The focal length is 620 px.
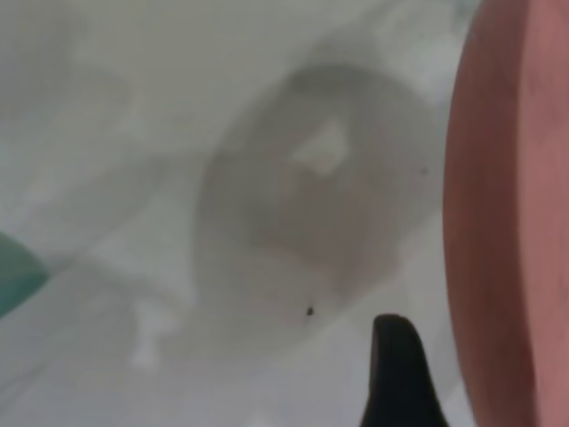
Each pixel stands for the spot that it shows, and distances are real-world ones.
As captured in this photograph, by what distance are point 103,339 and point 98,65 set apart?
13.4 cm

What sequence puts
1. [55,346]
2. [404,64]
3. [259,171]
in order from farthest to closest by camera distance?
[404,64], [259,171], [55,346]

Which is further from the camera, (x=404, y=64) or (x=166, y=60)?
(x=404, y=64)

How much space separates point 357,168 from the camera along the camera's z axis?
36.3 centimetres

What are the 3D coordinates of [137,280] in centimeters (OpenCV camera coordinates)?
(-7.1, 3.3, 30.0)

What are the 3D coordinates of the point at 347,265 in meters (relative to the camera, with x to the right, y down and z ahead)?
(0.036, 0.030, 0.351)

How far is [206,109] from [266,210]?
63mm

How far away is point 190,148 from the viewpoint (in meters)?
0.322

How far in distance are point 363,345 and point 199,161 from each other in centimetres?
13.7

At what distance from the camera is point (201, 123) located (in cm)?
32.6

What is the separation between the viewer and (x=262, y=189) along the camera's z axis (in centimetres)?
33.5

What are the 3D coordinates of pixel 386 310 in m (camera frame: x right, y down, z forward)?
(0.059, 0.056, 0.357)

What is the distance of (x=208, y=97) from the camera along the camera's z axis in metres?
0.330

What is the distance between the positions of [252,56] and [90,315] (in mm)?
163

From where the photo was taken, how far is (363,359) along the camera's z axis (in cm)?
34.6

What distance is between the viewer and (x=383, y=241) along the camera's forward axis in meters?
0.363

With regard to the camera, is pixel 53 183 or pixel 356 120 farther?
pixel 356 120

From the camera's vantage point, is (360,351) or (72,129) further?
(360,351)

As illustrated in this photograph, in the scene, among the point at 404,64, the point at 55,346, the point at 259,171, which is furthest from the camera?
the point at 404,64

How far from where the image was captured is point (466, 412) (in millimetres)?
370

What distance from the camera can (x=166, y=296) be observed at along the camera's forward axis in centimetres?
30.5

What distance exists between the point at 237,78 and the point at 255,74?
0.037ft

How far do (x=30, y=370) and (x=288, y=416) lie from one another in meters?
0.128
